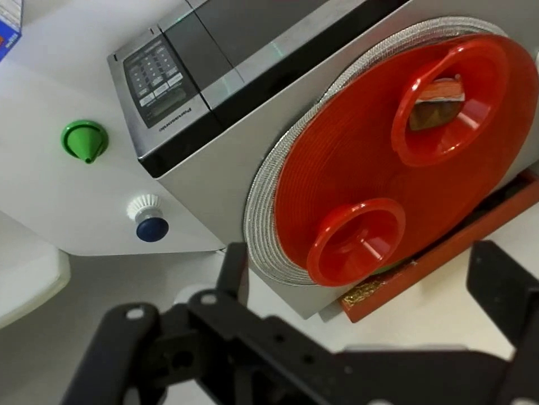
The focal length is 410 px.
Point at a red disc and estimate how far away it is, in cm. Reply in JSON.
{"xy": [322, 172], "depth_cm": 50.3}
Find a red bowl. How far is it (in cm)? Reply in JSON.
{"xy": [362, 228], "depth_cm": 60.4}
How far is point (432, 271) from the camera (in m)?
0.760
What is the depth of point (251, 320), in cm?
10.0
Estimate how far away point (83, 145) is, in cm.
65.7
